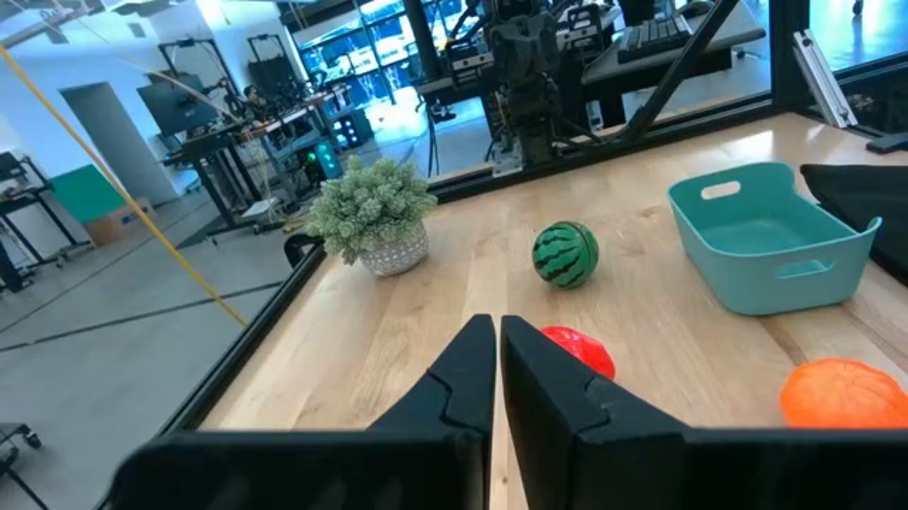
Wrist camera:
the red toy fruit located at (569, 335)–the fuzzy pale-green potted plant located at (373, 204) distance (cm): 29
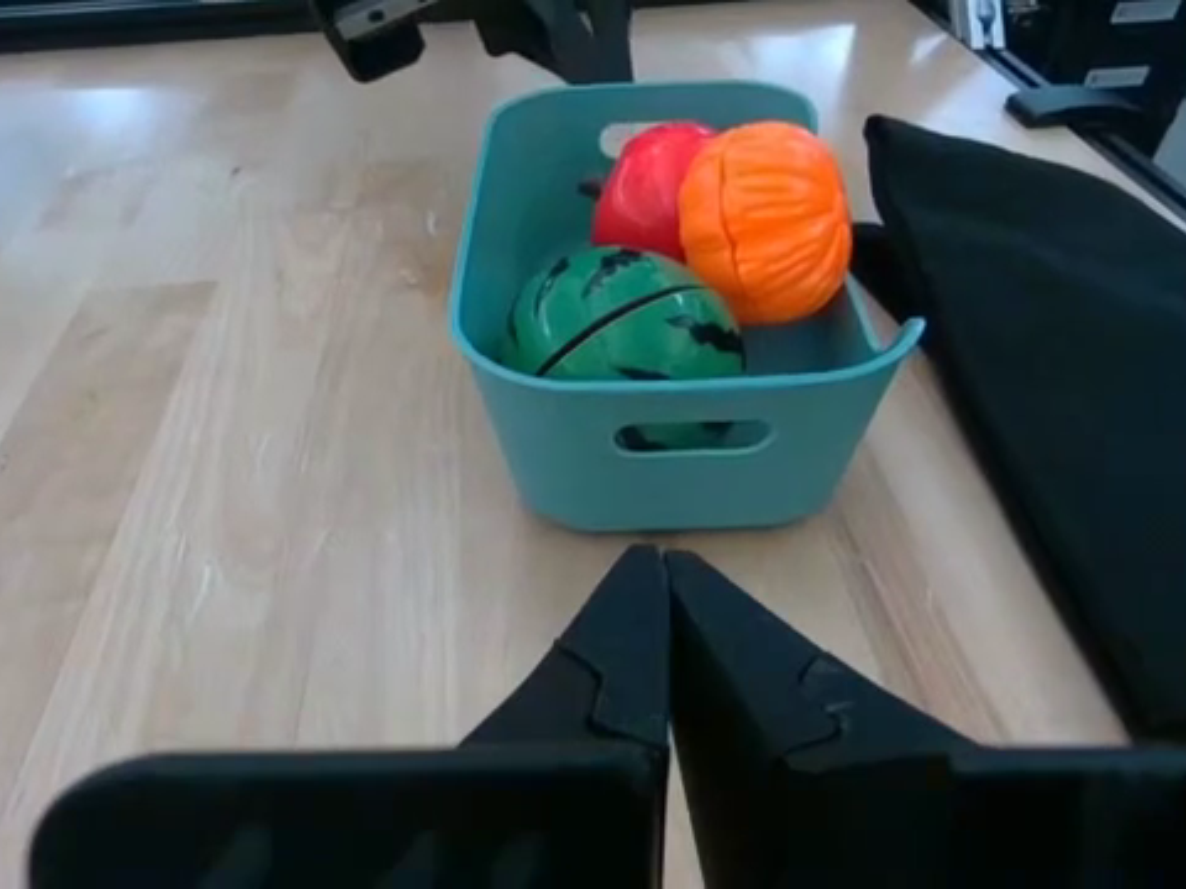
the red fruit located at (636, 208)–the orange ball located at (764, 201) distance (cm): 5
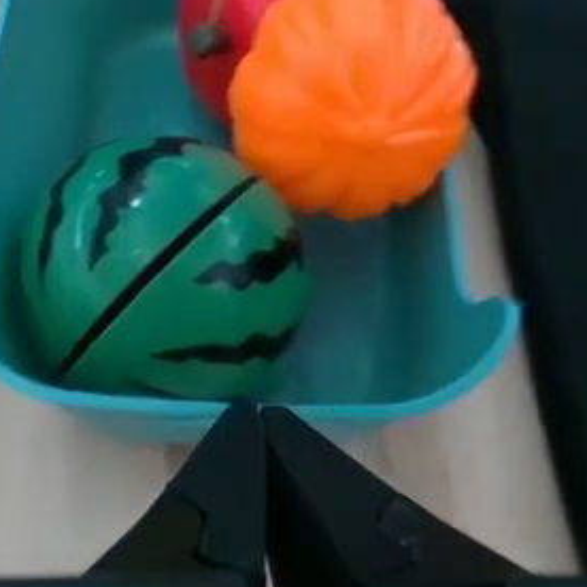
the orange ball located at (356, 73)–the green striped melon located at (166, 290) distance (cm): 6
